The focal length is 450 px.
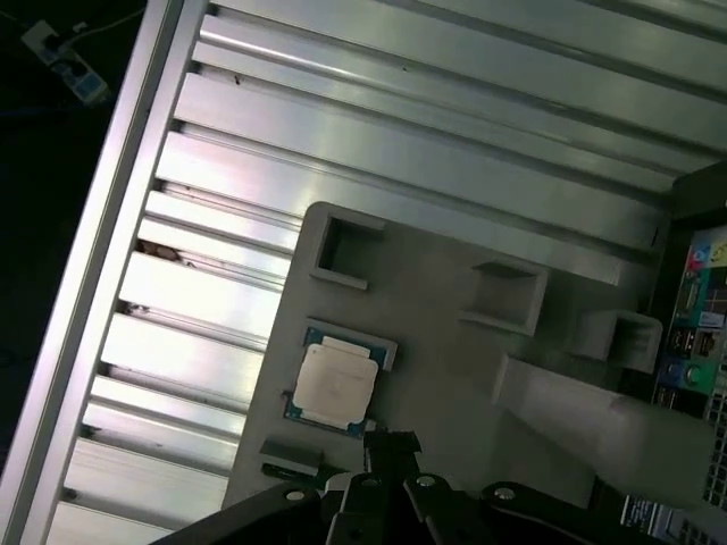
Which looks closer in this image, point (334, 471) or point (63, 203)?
point (334, 471)

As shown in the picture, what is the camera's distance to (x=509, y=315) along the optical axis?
0.874ft

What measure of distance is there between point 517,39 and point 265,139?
0.178m

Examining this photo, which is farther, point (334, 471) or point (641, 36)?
point (641, 36)

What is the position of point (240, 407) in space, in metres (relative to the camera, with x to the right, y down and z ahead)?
(-0.076, 0.080, 0.278)

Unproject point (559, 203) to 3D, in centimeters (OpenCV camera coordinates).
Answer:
(12.6, -4.8, 28.9)

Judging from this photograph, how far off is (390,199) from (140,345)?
0.181 metres

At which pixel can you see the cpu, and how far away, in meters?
(332,385), 0.259 meters

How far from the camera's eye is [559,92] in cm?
29.1

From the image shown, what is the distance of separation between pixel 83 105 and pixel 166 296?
3.461ft

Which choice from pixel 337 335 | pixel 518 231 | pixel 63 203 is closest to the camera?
pixel 337 335

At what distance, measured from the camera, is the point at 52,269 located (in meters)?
1.074

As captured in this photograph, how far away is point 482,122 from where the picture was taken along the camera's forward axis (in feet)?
0.951

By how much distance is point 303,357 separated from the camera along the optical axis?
26.2cm

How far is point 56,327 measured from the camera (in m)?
0.273

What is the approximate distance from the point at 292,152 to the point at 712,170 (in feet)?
0.803

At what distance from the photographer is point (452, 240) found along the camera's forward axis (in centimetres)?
27.9

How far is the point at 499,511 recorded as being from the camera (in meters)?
0.104
